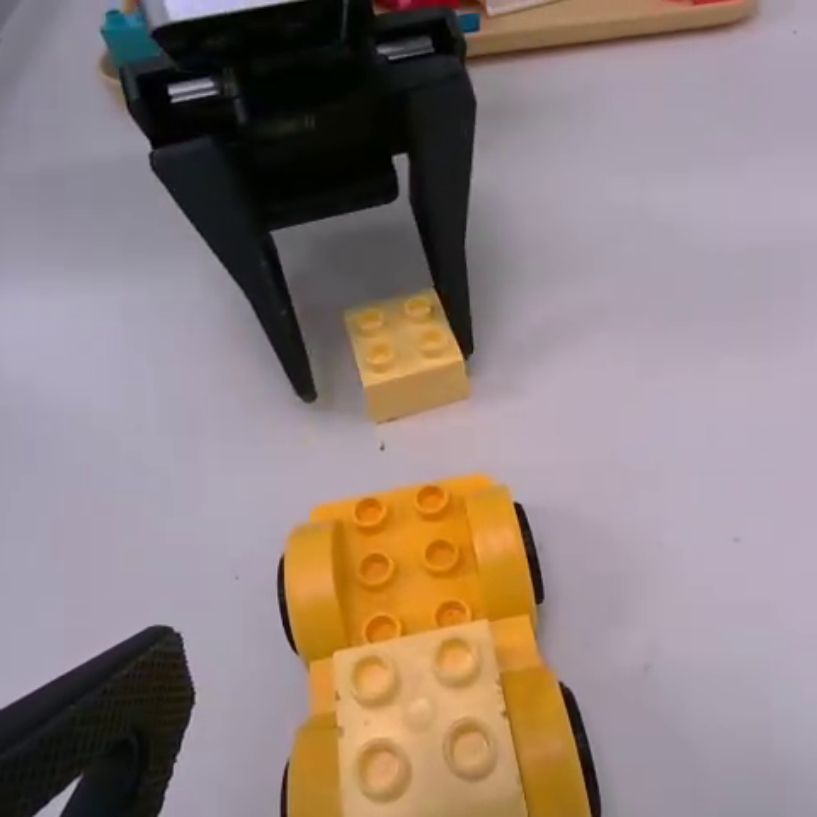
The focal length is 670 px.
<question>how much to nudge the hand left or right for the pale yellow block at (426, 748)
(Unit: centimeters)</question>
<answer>Probably 1.5 centimetres to the left.</answer>
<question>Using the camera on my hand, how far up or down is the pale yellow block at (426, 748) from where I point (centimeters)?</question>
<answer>Target offset 3.4 centimetres down.</answer>
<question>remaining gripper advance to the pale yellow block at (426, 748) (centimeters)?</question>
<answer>That'd be 1.2 centimetres.</answer>
